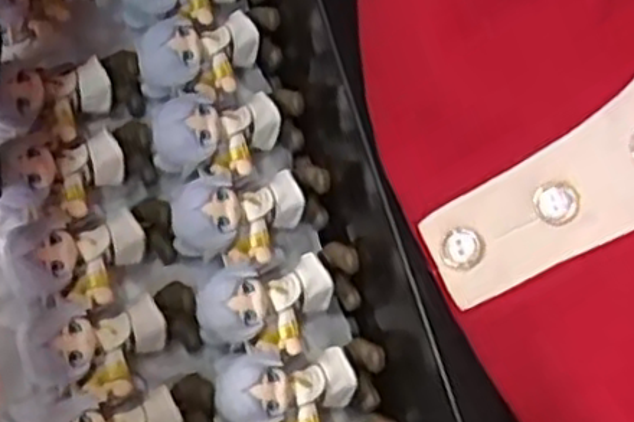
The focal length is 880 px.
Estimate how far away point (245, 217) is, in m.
0.33
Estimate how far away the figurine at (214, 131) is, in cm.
35.1
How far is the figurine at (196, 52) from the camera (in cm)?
36.3
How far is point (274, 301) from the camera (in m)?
0.32
